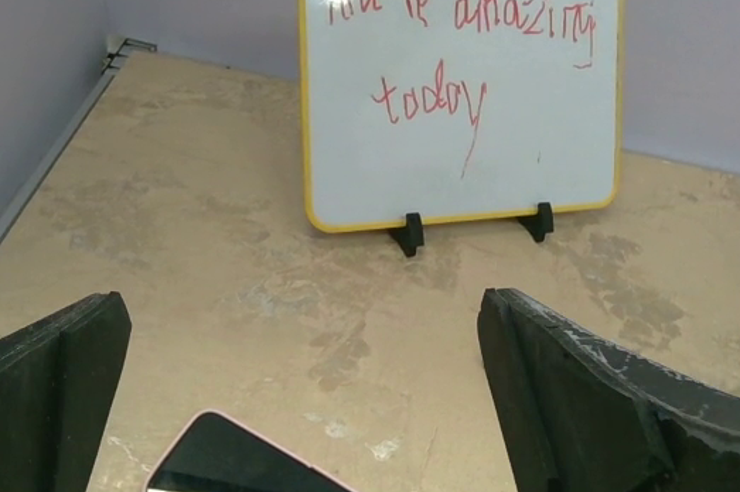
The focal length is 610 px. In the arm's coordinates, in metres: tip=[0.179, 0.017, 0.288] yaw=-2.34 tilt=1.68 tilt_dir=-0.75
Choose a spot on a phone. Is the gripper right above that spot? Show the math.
Phone: pixel (229, 484)
Going straight down, the gripper lands: below the image
Error right in the image ≈ -0.007 m
Error up in the image ≈ 0.072 m
Image right, in the arm's axes = (cos(yaw), sin(yaw)) = (cos(-2.34), sin(-2.34)) = (-0.696, -0.718)
Image up, in the arm's axes = (-sin(yaw), cos(yaw)) = (0.718, -0.696)
Move = error right · image right + error up · image up = -0.007 · (-0.696, -0.718) + 0.072 · (0.718, -0.696) = (0.057, -0.045) m
Target = tip + move = (0.179, 0.017) + (0.057, -0.045) = (0.236, -0.028) m
Distance to move = √(0.057² + (-0.045)²) = 0.073 m
Lined up (within 0.02 m)? 0.073 ≥ 0.02, so no
